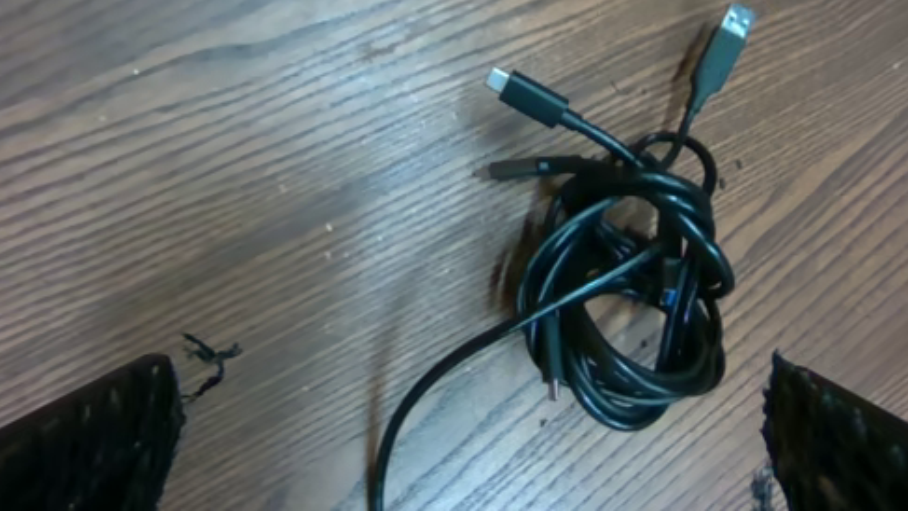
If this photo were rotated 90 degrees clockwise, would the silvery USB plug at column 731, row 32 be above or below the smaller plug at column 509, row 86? Below.
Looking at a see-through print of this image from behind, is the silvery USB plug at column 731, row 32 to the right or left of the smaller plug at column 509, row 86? Left.
